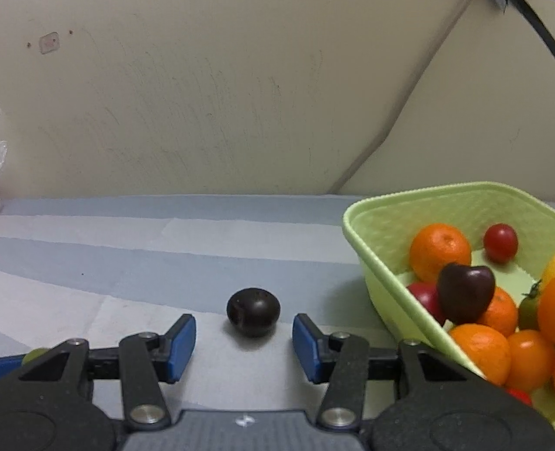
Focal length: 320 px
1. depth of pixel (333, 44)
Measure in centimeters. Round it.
Estimated at 28 centimeters.
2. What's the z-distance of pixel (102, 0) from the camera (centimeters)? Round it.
It's about 27 centimeters away.
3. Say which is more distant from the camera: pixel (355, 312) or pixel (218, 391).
That would be pixel (355, 312).
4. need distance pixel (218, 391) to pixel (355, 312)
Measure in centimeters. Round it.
About 9 centimeters.
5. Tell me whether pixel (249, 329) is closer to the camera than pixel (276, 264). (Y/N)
Y
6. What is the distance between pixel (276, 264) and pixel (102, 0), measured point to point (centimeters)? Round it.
I'd say 35 centimeters.
